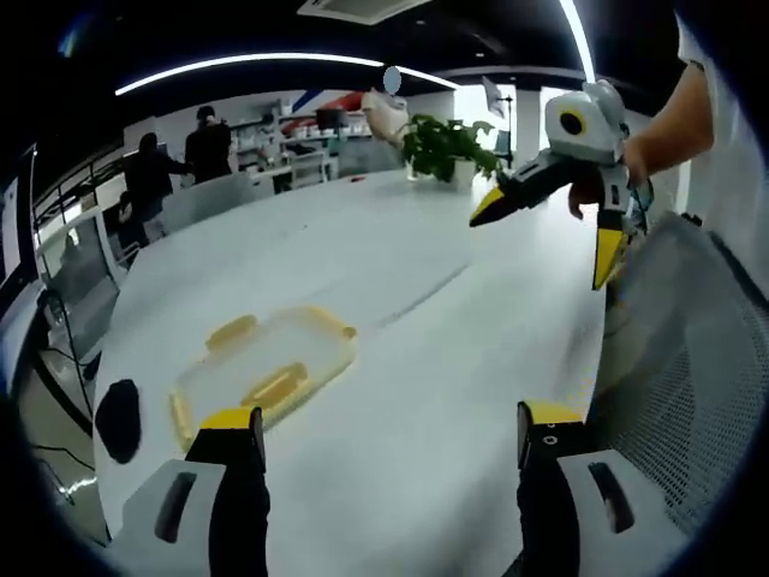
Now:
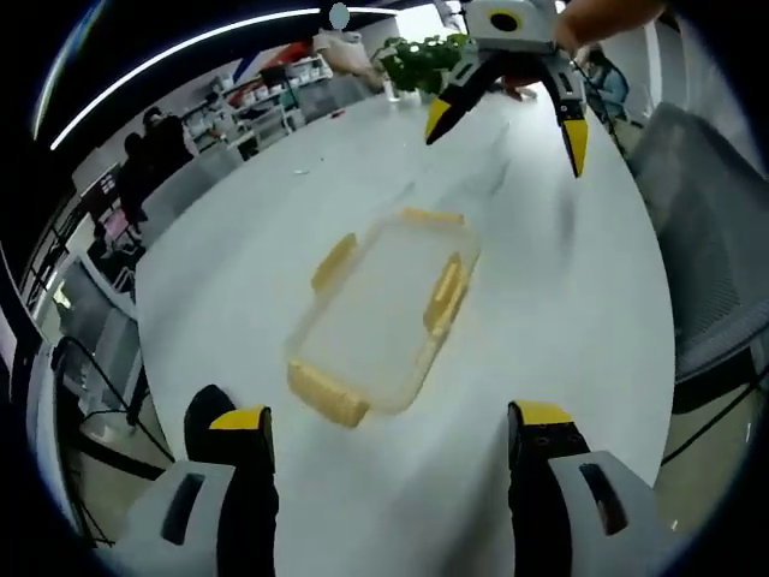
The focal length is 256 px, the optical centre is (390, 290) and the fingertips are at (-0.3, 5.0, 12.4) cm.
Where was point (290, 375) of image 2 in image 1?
[170, 401]
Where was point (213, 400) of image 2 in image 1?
[125, 393]
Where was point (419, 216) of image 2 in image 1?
[318, 318]
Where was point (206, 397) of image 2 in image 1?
[120, 389]
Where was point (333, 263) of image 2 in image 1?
[229, 334]
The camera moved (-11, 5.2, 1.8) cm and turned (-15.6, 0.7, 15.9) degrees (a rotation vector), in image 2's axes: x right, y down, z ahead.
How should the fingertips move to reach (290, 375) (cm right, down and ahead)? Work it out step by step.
Match in image 1: (170, 401)
Lens distortion: too large to triangulate
Estimated depth ≈ 17.0 cm
Right of the camera ≈ -7.4 cm
Down from the camera ≈ 6.3 cm
From the fingertips = (right, down, depth) − fingertips = (-7.4, 6.3, 17.0) − (-0.3, 5.0, 12.4) = (-7.1, 1.3, 4.6) cm
If I closed now, would that point be between the fingertips? no
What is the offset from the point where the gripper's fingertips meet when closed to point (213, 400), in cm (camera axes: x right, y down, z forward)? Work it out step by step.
Match in image 1: (125, 393)
Lens distortion: too large to triangulate
Estimated depth ≈ 15.8 cm
Right of the camera ≈ -14.6 cm
Down from the camera ≈ 9.1 cm
From the fingertips = (right, down, depth) − fingertips = (-14.6, 9.1, 15.8) − (-0.3, 5.0, 12.4) = (-14.3, 4.1, 3.4) cm
If I closed now, would that point be between the fingertips? no
